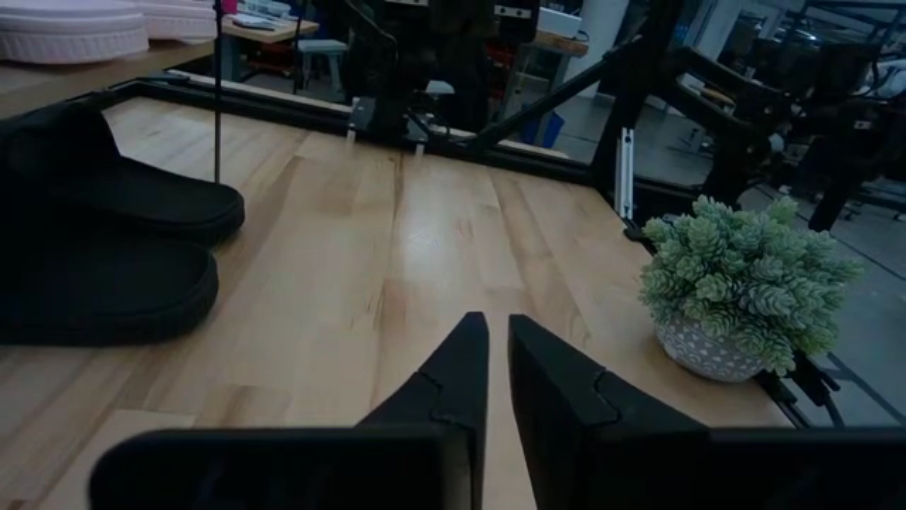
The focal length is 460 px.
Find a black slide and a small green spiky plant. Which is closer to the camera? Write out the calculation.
Black slide: pixel (108, 191), depth ≈ 37.6 cm
Small green spiky plant: pixel (743, 275), depth ≈ 33.4 cm
Depths: 33.4 < 37.6
Answer: small green spiky plant
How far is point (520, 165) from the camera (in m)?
0.801
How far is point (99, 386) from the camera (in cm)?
24.9
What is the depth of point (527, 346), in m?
0.088
